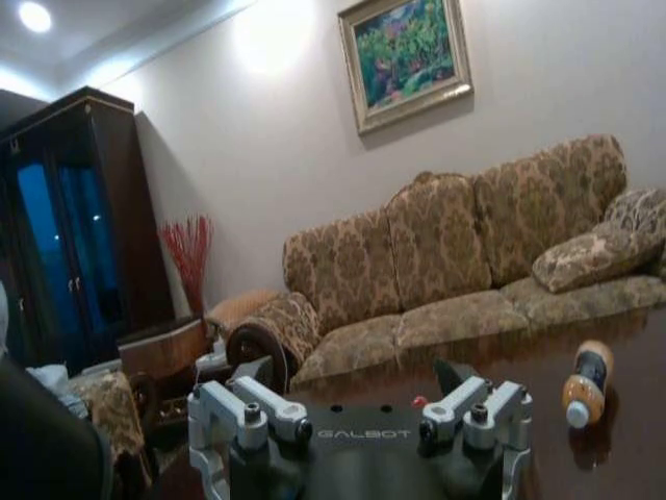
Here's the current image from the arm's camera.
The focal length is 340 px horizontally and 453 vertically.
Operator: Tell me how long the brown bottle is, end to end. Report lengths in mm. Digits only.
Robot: 184
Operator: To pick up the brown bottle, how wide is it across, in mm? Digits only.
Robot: 74
